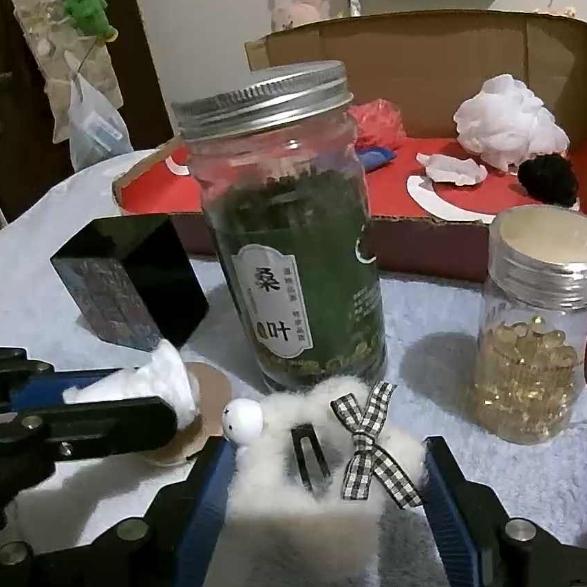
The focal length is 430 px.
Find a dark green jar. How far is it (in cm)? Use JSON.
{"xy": [274, 164], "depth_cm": 11.0}
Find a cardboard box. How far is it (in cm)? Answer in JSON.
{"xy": [423, 62], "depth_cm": 35.1}
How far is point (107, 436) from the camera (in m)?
0.117
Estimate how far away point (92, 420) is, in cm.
11.6
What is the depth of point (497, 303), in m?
0.120
